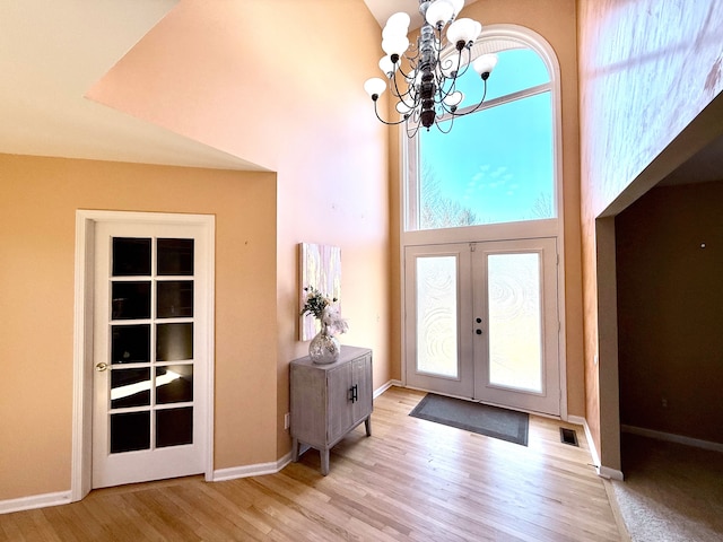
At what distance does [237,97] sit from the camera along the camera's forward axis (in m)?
2.25

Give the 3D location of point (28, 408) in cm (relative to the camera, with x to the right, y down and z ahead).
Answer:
(-245, 101, 209)

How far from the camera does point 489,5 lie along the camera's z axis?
12.8 ft

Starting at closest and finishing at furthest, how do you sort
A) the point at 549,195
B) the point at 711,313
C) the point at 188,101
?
the point at 188,101
the point at 711,313
the point at 549,195

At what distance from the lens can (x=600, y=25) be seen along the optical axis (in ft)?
7.45

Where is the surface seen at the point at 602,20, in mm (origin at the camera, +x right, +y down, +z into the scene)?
(1867, -1937, 2193)

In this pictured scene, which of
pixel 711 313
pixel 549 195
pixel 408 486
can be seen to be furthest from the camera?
pixel 549 195

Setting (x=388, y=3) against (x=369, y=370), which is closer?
(x=369, y=370)

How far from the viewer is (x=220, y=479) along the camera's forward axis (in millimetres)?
2363

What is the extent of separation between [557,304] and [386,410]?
2.44m

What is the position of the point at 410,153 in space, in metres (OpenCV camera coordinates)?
(0.78, -1.86, 4.47)

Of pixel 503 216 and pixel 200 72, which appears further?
pixel 503 216

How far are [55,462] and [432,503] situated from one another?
9.27ft

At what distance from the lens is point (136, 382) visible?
234 cm

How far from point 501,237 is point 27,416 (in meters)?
4.81

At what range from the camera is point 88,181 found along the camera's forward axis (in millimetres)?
2164

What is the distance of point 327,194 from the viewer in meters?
3.21

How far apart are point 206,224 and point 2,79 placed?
125 cm

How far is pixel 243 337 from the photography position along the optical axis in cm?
246

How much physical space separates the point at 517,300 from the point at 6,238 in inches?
191

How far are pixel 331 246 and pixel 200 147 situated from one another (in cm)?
154

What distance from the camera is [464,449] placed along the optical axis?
276cm

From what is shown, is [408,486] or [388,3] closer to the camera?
[408,486]
